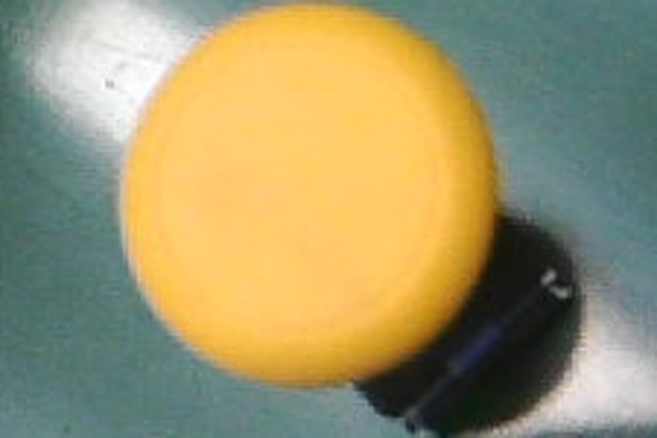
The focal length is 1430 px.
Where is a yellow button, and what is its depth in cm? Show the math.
Position in the image: (308, 176)
Endpoints: (310, 4), (310, 383)
Apparent size = 383 − 4 = 379 px
True size ≈ 3.7 cm
Distance from the camera = focal length × true size / apparent size = 1430 × 3.7 / 379 = 14.0 cm
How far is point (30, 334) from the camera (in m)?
0.219
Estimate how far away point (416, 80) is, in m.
0.137
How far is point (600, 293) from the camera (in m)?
0.209
